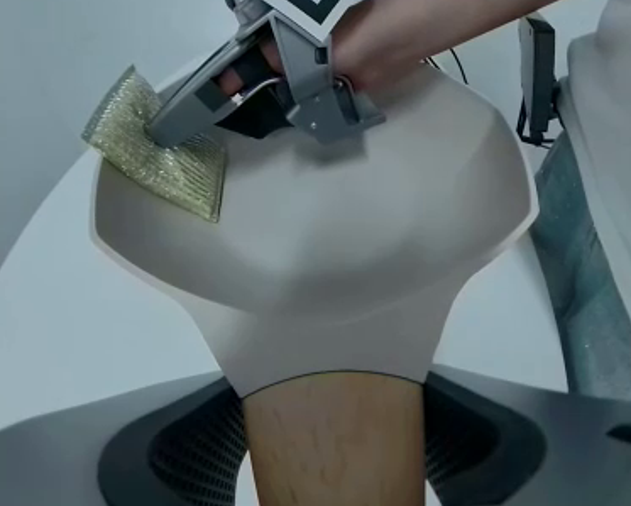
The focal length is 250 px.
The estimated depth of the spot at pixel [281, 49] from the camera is 117 mm.
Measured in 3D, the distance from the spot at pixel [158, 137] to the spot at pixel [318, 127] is 118 mm.
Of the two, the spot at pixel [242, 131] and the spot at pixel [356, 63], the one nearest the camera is the spot at pixel [356, 63].
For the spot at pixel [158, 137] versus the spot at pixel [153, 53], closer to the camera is the spot at pixel [158, 137].
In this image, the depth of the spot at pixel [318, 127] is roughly 178 mm.
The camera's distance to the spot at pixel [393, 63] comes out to 151 mm.
